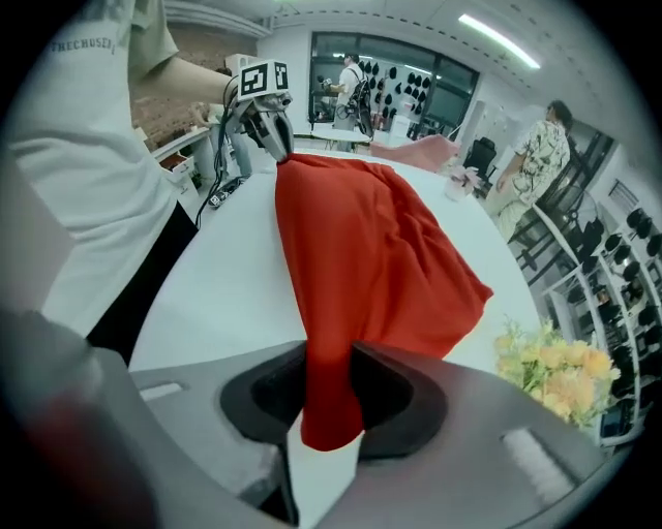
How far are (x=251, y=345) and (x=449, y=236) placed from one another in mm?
319

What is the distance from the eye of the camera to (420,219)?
8.02 inches

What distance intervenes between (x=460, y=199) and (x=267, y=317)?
45.3cm

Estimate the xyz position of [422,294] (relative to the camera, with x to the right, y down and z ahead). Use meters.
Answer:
(0.092, 0.030, 0.143)

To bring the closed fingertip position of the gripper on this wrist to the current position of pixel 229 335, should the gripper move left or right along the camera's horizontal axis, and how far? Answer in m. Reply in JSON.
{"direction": "left", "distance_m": 0.088}

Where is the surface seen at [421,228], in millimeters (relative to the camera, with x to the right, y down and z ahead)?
(125, -50, 194)

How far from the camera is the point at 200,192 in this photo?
1651mm

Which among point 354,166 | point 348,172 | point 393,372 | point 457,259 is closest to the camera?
point 393,372

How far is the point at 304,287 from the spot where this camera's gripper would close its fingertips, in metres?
0.049

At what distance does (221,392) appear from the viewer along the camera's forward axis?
4.1cm

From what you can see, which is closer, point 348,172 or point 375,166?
point 348,172

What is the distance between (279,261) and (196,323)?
11.4 centimetres

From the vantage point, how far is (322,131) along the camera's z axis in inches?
46.66

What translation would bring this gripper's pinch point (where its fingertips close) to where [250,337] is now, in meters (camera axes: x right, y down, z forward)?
(-0.065, 0.013, 0.020)

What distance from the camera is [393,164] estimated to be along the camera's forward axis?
396 mm

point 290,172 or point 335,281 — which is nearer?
point 335,281

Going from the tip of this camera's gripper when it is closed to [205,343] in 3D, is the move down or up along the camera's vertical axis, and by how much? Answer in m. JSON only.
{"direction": "down", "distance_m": 0.022}

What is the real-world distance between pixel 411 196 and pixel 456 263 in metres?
0.132

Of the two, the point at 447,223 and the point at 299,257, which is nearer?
the point at 299,257

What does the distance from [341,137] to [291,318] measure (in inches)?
58.21

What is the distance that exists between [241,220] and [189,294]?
0.127 meters

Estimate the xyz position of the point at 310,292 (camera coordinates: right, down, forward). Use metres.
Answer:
(-0.017, 0.024, 0.131)

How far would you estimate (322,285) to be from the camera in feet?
0.431

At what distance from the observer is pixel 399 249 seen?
0.168 meters

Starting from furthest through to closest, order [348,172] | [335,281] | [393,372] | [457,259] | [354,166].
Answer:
[354,166]
[348,172]
[457,259]
[335,281]
[393,372]

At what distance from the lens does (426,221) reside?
20.2 cm

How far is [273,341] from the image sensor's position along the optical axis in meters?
0.127
